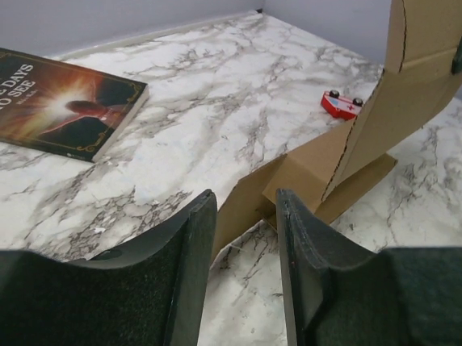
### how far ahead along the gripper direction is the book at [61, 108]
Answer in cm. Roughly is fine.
21 cm.

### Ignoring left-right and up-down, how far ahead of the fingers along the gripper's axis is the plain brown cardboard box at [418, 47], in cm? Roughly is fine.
I'd say 10 cm.

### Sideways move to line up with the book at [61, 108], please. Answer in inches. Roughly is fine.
9 in left, approximately.

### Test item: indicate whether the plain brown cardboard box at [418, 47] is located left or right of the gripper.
My answer: right.

